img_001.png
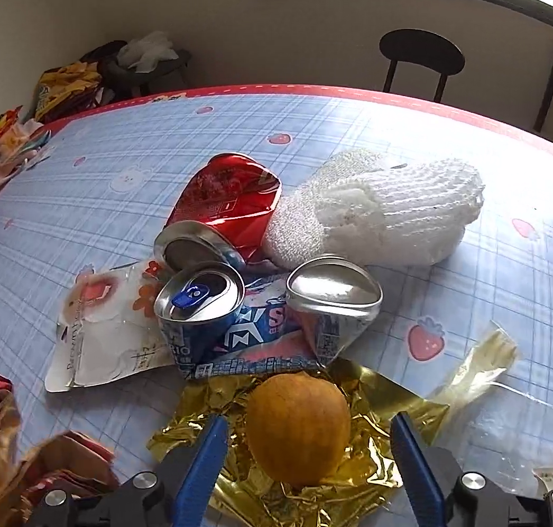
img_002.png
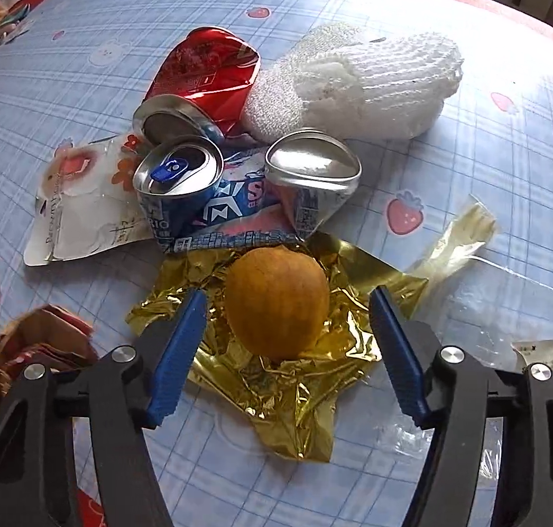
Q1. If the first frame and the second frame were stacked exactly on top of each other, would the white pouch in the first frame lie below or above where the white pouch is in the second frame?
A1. below

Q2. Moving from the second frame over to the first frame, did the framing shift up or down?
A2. up

